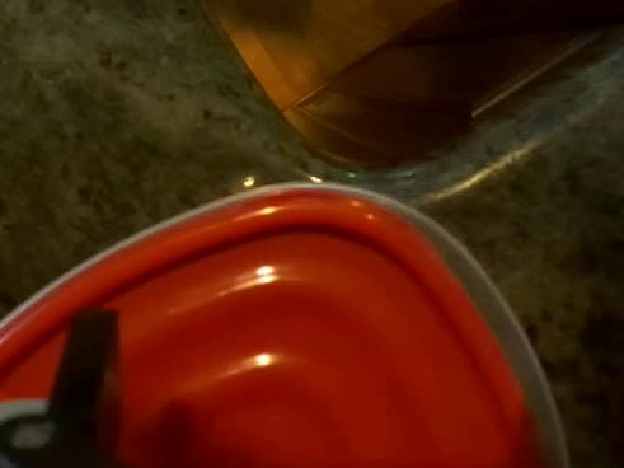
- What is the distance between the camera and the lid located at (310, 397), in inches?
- 10.0 in from the camera.
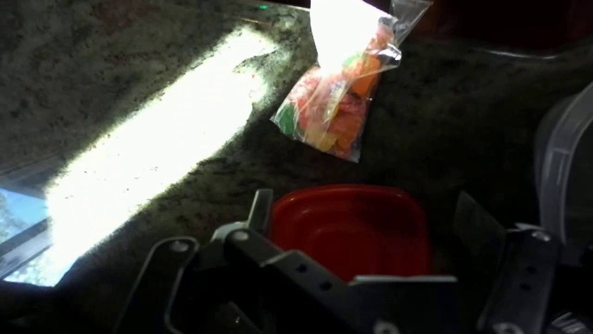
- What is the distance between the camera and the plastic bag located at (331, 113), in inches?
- 11.0 in from the camera.
